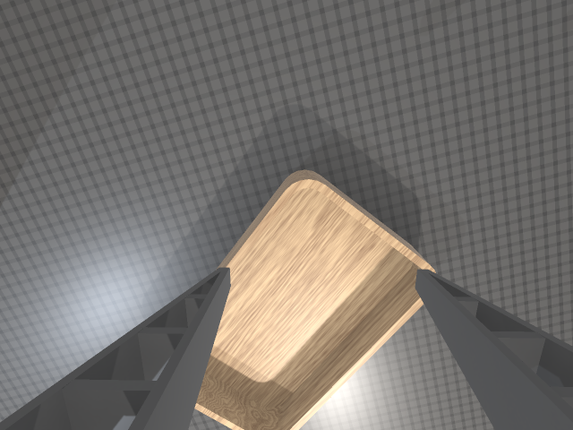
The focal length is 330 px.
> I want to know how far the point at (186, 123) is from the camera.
Somewhere near 21.0 cm.
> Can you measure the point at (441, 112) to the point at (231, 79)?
That's roughly 13.2 cm.
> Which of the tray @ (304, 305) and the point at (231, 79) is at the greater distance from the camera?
The tray @ (304, 305), by depth.
